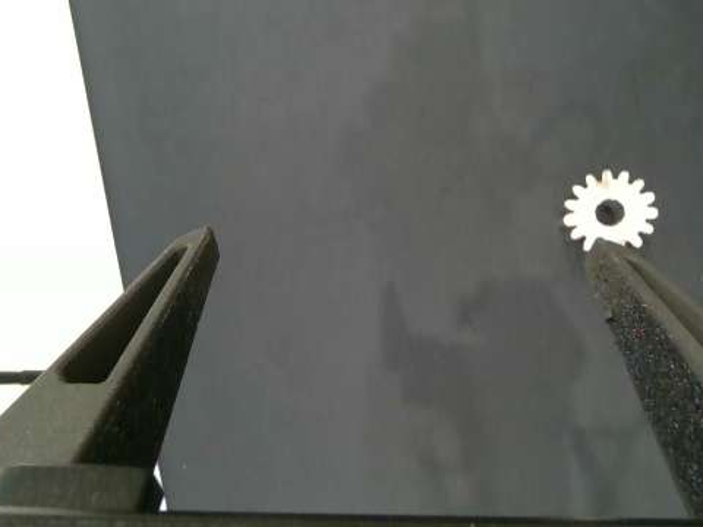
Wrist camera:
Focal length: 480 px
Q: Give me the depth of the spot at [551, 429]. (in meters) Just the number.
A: 0.31
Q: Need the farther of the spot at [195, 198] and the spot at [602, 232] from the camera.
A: spot at [195, 198]
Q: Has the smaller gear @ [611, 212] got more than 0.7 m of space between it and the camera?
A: no
